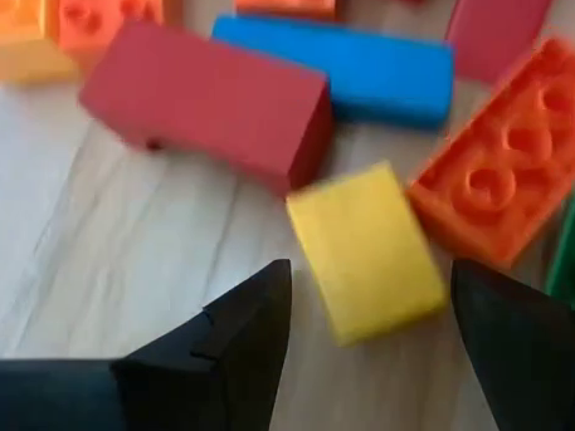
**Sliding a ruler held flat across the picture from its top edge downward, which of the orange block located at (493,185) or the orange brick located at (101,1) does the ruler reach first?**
The orange brick.

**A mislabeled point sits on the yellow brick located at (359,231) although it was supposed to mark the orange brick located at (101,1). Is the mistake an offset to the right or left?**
Right.

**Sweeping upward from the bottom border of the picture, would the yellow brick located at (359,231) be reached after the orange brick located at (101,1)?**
No.

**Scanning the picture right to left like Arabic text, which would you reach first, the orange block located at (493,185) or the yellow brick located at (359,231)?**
The orange block.

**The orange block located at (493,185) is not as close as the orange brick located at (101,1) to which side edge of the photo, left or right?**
Left.

